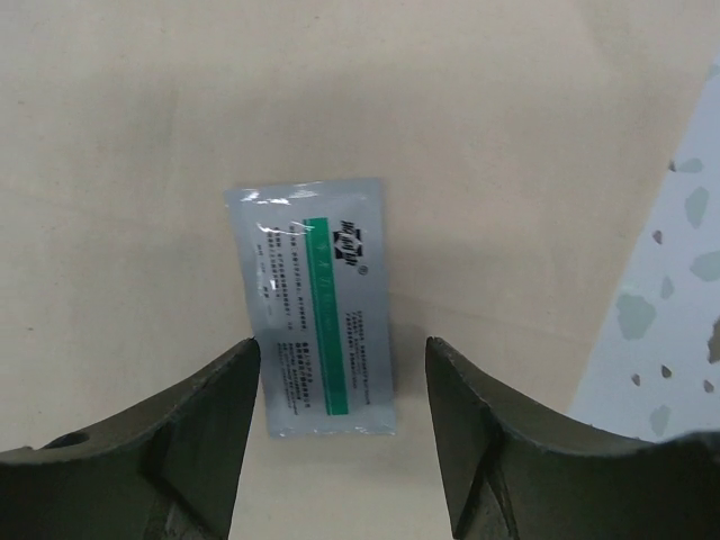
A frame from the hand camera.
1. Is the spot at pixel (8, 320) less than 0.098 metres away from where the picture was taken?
No
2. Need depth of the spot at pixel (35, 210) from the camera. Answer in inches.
5.6 inches
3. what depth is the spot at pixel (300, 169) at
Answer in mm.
142 millimetres
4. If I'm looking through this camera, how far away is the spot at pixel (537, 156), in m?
0.143 metres
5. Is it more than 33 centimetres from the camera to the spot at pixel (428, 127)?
No
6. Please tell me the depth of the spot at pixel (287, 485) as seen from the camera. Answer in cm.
17.2 centimetres
